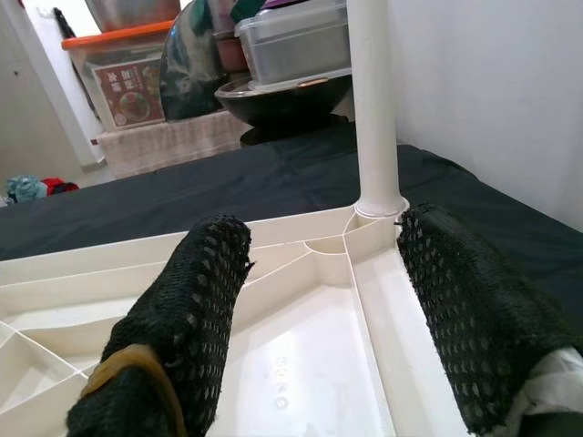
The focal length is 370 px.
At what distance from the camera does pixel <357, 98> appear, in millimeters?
295 millimeters

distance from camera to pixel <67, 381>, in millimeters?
232 millimeters

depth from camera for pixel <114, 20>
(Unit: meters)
0.979 meters

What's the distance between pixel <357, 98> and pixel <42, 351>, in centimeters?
30.0 centimeters

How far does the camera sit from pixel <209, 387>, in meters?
0.070 meters

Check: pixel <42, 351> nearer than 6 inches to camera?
no

